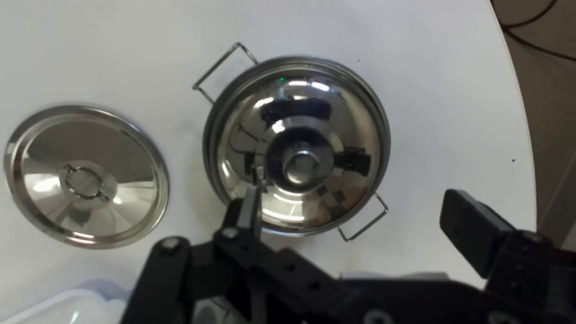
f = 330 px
Need depth of the spot at column 473, row 151 from the camera.
=> 224 mm
How far off is the spot at column 271, row 167 from whoever took this picture?
=> 176 mm
Depth of the spot at column 418, row 306 from the viewer?
=> 86 mm
Which lies at a shorter distance from the camera: the spot at column 418, row 68 or the spot at column 335, row 122?
=> the spot at column 335, row 122
Of the spot at column 273, row 152 and the spot at column 537, row 172, which sits deeper in the scene?
=> the spot at column 537, row 172
